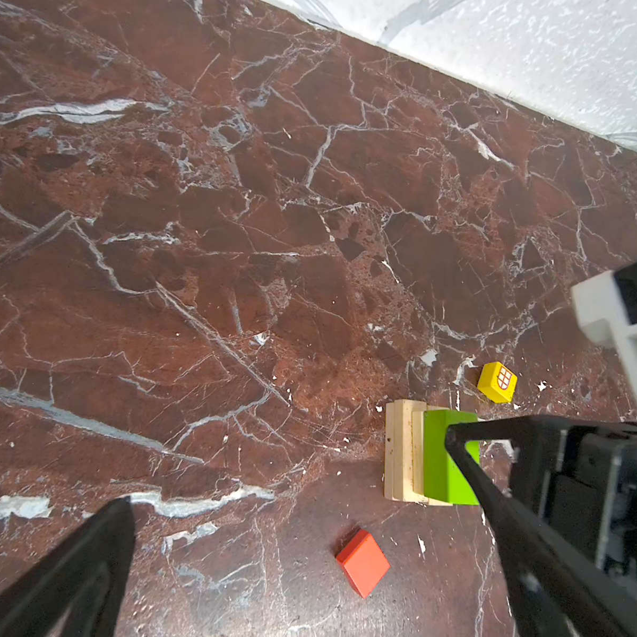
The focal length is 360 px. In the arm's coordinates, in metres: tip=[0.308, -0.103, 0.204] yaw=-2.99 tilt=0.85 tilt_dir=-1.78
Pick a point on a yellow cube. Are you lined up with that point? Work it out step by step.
Yellow cube: pixel (499, 381)
Going straight down, the gripper lands at: (217, 473)
Gap right in the picture ≈ 0.271 m
Gap up in the picture ≈ 0.073 m
Picture right, in the arm's axes = (cos(yaw), sin(yaw)) = (cos(-2.99), sin(-2.99)) = (-0.989, -0.151)
Picture up, in the arm's axes = (-sin(yaw), cos(yaw)) = (0.151, -0.989)
Move = gap right · picture right + gap up · picture up = 0.271 · (-0.989, -0.151) + 0.073 · (0.151, -0.989) = (-0.257, -0.113) m
New position = tip + move = (0.308, -0.103) + (-0.257, -0.113) = (0.051, -0.216) m
Distance to move = √((-0.257)² + (-0.113)²) = 0.281 m
Lined up (within 0.02 m)? 0.281 ≥ 0.02, so no
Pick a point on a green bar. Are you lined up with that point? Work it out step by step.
Green bar: pixel (446, 485)
Going straight down, the gripper lands at: (217, 473)
Gap right in the picture ≈ 0.149 m
Gap up in the picture ≈ -0.009 m
Picture right, in the arm's axes = (cos(yaw), sin(yaw)) = (cos(-2.99), sin(-2.99)) = (-0.989, -0.151)
Picture up, in the arm's axes = (-sin(yaw), cos(yaw)) = (0.151, -0.989)
Move = gap right · picture right + gap up · picture up = 0.149 · (-0.989, -0.151) + (-0.009) · (0.151, -0.989) = (-0.149, -0.014) m
New position = tip + move = (0.308, -0.103) + (-0.149, -0.014) = (0.159, -0.117) m
Distance to move = √((-0.149)² + (-0.014)²) = 0.150 m
Lined up (within 0.02 m)? 0.150 ≥ 0.02, so no
